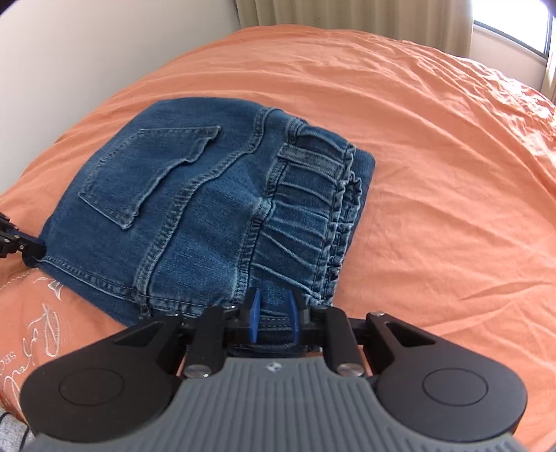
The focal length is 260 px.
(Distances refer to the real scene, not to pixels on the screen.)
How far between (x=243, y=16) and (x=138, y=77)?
86.5cm

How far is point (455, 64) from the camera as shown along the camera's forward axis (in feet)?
1.519

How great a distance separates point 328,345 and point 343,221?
10.6 centimetres

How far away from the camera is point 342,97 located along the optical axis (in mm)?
303

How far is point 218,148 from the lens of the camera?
204 mm

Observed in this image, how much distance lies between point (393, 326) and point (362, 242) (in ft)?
0.328

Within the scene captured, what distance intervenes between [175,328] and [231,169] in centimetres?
13.0

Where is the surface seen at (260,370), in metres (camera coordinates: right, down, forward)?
(-0.004, 0.033, 0.055)

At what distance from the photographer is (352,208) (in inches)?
6.67

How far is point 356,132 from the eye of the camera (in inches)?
10.12

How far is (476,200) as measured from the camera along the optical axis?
185 mm

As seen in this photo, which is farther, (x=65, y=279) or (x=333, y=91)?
(x=333, y=91)

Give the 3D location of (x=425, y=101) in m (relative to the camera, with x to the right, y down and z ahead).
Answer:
(0.213, -0.189, 0.291)

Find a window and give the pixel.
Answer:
(514, 24)

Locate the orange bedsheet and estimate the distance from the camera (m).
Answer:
[434, 156], 0.225 m

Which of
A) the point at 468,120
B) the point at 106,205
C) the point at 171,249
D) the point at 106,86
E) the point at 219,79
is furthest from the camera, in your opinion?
the point at 106,86

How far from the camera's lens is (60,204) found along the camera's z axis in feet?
0.649

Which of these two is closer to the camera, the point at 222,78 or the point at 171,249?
the point at 171,249

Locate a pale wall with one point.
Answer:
(87, 52)

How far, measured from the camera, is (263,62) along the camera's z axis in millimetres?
421
